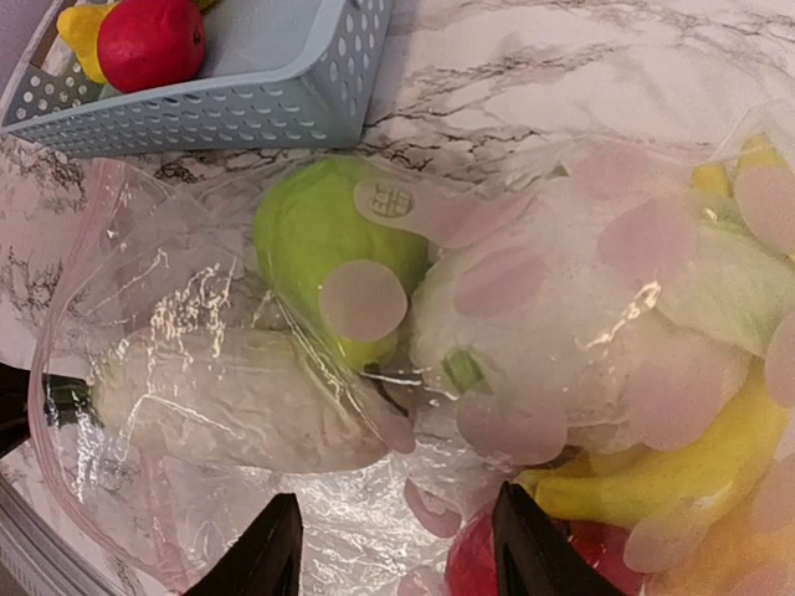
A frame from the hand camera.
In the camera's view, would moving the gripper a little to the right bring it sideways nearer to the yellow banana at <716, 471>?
yes
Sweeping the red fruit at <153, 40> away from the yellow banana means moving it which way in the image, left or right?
left
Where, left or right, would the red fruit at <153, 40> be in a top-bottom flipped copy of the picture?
left
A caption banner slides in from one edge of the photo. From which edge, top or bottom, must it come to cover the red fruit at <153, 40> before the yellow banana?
top
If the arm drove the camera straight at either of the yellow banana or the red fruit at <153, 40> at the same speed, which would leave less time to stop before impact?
the yellow banana
